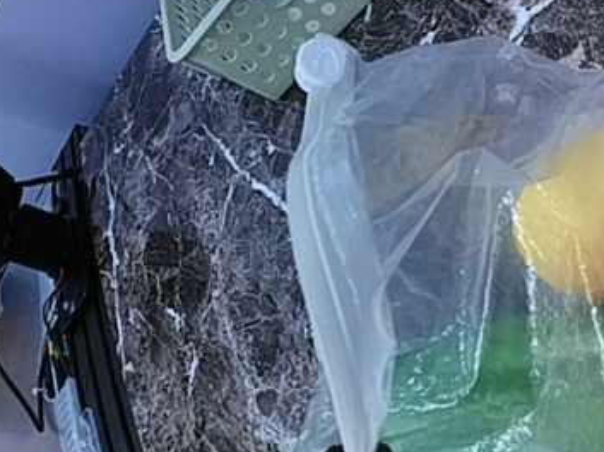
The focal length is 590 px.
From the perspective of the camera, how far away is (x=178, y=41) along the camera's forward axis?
34.6 centimetres

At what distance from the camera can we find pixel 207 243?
1.311ft

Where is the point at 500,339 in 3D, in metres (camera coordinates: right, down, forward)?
(0.063, 0.037, 0.179)

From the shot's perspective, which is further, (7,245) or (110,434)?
(7,245)

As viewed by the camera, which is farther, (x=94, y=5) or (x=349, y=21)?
(x=94, y=5)

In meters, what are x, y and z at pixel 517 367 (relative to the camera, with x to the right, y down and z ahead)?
(0.068, 0.046, 0.176)

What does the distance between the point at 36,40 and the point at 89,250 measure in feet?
0.930

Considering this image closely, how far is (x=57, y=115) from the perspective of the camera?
71.2 cm

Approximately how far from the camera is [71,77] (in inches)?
27.19

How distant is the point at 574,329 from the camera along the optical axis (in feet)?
0.552

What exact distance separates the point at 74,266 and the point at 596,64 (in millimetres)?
505

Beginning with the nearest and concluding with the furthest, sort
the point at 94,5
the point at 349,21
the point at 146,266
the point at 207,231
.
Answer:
the point at 349,21, the point at 207,231, the point at 146,266, the point at 94,5

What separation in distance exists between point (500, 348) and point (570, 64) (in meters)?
0.131

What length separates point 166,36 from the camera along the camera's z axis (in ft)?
1.139

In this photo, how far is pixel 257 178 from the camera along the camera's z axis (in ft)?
1.242

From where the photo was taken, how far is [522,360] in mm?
175

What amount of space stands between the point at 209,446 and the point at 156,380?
0.082 m

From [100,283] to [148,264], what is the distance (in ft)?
0.313

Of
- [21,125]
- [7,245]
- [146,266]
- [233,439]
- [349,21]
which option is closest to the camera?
[233,439]

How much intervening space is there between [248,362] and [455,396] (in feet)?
0.571

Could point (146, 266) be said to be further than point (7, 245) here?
No

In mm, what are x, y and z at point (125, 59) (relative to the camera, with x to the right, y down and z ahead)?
(-228, -208, 707)

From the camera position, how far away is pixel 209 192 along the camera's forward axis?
41.8 cm
